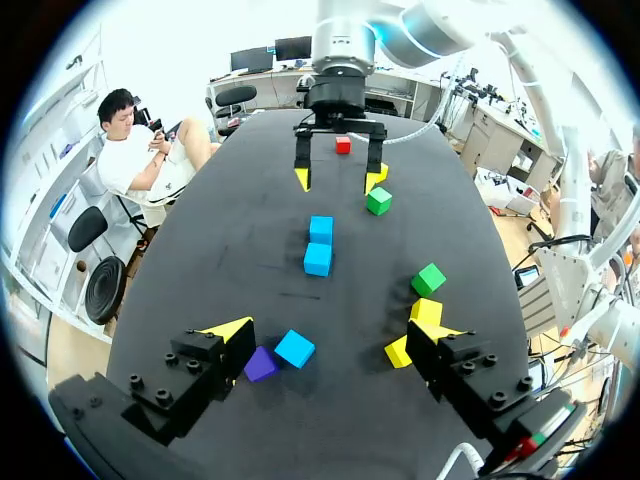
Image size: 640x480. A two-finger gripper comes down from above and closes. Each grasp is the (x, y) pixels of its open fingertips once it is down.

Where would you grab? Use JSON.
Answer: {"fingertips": [[330, 143], [353, 155]]}

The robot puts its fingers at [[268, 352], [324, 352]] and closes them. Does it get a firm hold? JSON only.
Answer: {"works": false, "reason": "blocked"}

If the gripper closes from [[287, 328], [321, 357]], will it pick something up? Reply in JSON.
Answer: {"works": true}

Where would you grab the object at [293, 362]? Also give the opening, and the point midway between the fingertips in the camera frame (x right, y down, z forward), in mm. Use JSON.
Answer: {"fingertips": [[278, 337], [317, 364]], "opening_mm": 54, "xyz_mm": [-36, 118, 211]}

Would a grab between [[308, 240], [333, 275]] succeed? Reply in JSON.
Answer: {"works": false, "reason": "blocked"}

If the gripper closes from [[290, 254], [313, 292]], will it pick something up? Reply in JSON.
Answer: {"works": false, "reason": "slips"}

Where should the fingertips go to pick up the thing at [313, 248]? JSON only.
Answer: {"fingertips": [[299, 260], [337, 266]]}

